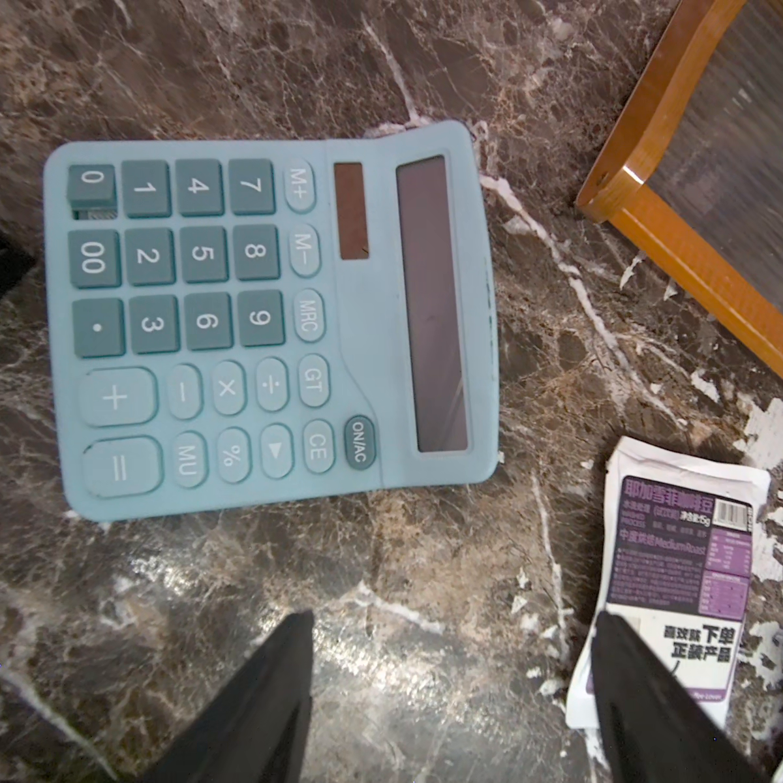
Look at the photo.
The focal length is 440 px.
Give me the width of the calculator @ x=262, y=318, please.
approximately 14 cm

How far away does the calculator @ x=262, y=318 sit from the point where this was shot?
approximately 15 cm

